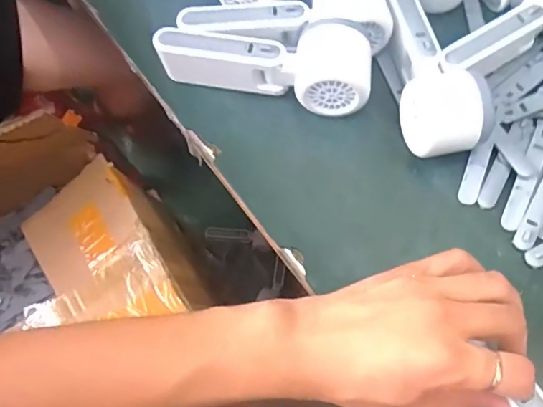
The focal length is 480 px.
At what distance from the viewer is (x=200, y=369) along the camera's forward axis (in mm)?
268

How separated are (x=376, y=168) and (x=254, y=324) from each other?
6.96 inches

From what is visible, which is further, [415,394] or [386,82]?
[386,82]

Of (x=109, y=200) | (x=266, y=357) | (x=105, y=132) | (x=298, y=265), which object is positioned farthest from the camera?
(x=105, y=132)

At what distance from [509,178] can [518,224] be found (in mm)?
39

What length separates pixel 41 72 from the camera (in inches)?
27.89

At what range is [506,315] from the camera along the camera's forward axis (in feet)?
0.84

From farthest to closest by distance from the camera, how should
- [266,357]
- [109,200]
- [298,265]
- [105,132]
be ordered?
[105,132] > [109,200] > [298,265] > [266,357]

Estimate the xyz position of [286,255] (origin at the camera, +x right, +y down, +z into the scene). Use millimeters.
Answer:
(12, 39, 363)

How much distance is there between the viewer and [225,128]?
40.7 cm

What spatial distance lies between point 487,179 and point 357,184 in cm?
10.3

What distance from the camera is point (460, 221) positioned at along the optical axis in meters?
0.37

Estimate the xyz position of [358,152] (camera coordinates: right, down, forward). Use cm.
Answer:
(7.1, -4.1, 39.5)

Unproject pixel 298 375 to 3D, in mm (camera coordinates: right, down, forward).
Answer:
(15, 97, 266)

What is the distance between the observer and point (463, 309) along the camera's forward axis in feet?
0.82

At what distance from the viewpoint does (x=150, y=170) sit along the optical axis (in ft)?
3.91

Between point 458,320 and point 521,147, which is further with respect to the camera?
point 521,147

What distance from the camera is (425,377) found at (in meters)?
0.24

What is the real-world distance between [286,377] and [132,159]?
3.222 ft

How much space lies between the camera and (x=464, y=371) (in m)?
0.23

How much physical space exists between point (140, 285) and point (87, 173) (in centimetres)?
18.2

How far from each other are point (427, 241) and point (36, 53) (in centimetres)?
57.9

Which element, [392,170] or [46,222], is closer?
[392,170]
